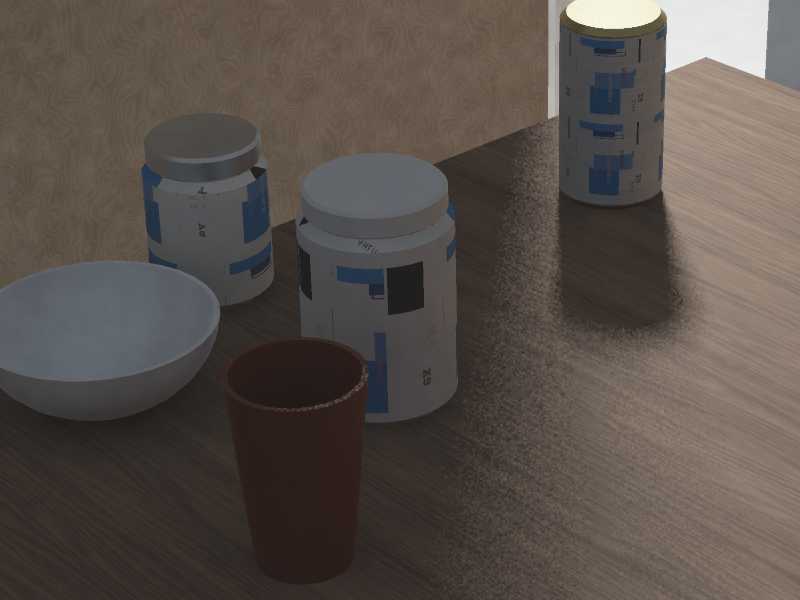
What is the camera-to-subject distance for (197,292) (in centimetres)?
129.4

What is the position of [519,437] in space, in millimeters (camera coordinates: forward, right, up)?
(1229, 63, -73)

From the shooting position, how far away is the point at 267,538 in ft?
3.633

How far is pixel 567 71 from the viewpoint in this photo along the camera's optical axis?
4.700 feet

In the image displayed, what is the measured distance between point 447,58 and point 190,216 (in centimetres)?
47.8

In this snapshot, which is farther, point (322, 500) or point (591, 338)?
point (591, 338)

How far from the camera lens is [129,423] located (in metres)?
1.252

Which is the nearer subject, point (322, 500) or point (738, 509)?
point (322, 500)

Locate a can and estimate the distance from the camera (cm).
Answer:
(611, 102), 142.4 cm

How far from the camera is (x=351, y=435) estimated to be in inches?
42.63

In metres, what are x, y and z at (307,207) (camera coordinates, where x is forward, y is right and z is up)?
(1.201, -0.048, 0.048)

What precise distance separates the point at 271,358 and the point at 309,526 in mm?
84

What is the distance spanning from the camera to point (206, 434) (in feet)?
4.067

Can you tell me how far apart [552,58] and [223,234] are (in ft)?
5.644

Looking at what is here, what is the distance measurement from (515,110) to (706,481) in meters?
0.687

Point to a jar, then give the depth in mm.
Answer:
(383, 277), 1193 mm

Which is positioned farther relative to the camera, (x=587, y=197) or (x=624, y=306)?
(x=587, y=197)

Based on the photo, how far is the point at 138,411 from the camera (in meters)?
1.239

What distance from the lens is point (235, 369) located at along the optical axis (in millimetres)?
1102
